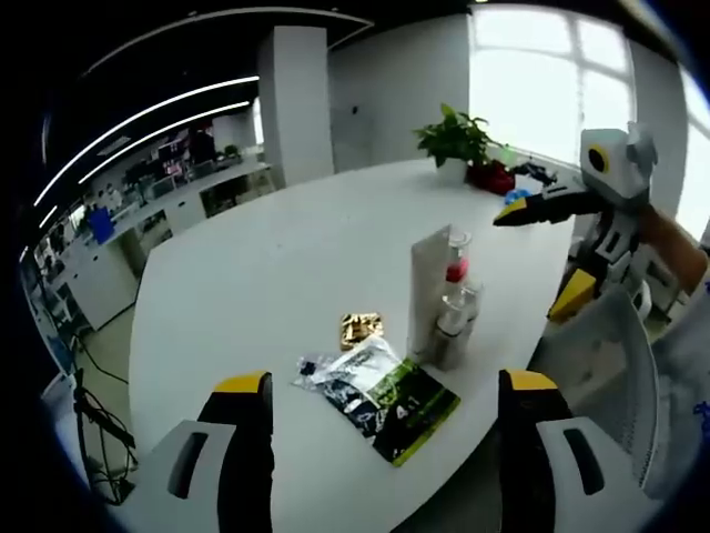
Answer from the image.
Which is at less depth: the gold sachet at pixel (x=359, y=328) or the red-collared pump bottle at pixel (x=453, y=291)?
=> the red-collared pump bottle
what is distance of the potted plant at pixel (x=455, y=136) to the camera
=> 88 cm
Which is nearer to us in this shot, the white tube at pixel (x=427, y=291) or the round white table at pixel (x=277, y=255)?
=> the white tube
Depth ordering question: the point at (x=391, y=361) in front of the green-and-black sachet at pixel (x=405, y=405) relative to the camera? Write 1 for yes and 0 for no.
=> 0
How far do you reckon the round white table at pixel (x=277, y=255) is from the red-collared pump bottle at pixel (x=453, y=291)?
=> 44 cm
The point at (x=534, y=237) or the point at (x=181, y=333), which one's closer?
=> the point at (x=181, y=333)
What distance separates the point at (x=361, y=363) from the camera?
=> 30 cm
